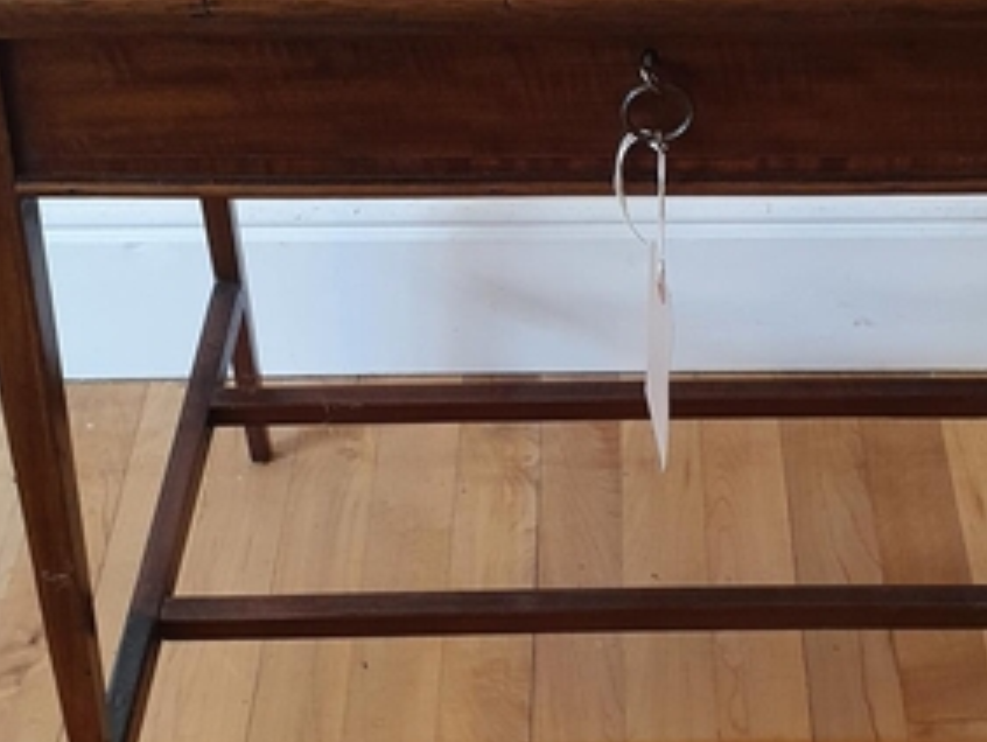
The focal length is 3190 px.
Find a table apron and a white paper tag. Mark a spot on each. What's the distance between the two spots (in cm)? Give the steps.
Table apron: at (586, 85), depth ~ 127.9 cm
White paper tag: at (656, 288), depth ~ 134.5 cm
Offset in the image plane ~ 8.7 cm
Depth offset = 134.5 - 127.9 = 6.6 cm
Total distance = sqrt(offset in the image plane**2 + depth offset**2) = sqrt(8.7**2 + 6.6**2) = 10.9 cm
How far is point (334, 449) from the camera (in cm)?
193.1
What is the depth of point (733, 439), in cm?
193.6
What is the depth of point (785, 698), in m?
1.748
